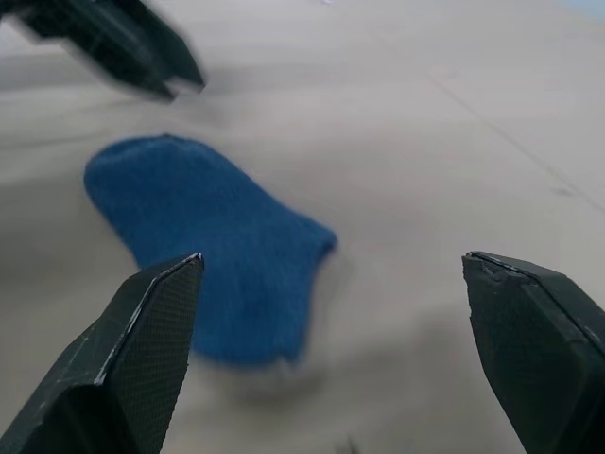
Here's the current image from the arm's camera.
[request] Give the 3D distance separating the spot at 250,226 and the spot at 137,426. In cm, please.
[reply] about 11.8 cm
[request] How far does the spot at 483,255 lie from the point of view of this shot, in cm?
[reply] about 9.2 cm
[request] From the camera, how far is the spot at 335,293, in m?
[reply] about 0.157 m
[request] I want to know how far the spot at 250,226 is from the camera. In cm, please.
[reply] about 17.6 cm
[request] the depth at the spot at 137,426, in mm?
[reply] about 63 mm
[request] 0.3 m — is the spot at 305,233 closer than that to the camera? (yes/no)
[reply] yes
